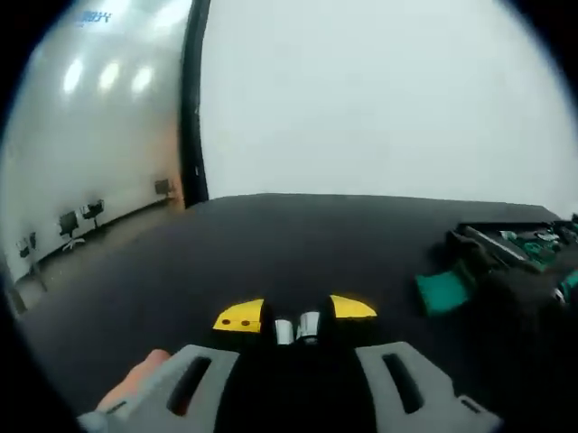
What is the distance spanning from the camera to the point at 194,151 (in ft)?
1.542

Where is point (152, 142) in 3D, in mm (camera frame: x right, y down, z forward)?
(-343, -180, 349)

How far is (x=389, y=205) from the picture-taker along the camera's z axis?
0.321 metres

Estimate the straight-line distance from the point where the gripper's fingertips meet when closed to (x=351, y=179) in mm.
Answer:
349

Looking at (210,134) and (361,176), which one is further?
(210,134)

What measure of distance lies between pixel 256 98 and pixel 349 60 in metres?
0.242

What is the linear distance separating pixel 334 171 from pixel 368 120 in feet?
0.477

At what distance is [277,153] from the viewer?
43.8 cm

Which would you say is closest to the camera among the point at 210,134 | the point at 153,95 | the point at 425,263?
the point at 425,263

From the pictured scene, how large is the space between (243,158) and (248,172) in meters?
0.040

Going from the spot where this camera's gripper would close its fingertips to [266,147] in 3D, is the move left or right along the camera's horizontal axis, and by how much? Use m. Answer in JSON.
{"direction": "left", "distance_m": 0.059}

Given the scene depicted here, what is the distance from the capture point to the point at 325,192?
440 mm

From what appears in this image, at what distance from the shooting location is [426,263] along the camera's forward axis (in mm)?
138

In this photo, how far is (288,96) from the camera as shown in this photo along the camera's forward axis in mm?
383

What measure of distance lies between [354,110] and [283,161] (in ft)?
0.674

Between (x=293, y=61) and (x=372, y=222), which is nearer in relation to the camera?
(x=372, y=222)

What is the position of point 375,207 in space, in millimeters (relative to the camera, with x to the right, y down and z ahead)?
(142, -15, 306)

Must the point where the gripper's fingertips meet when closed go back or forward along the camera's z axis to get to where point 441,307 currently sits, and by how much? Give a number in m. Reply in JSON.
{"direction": "back", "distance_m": 0.041}

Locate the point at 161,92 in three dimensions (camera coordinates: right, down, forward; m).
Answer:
(-0.343, -0.325, 0.330)

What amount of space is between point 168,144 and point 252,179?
0.257 metres

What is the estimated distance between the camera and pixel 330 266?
154mm

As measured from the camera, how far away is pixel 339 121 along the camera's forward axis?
37.7cm

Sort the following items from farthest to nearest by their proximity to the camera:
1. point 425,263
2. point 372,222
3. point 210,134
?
point 210,134 → point 372,222 → point 425,263

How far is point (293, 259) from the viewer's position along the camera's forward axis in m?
0.163

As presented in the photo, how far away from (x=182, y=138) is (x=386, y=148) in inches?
20.81

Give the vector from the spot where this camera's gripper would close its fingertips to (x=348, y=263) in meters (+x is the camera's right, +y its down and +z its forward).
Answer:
(0.050, -0.010, 0.030)

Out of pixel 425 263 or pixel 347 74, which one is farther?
pixel 347 74
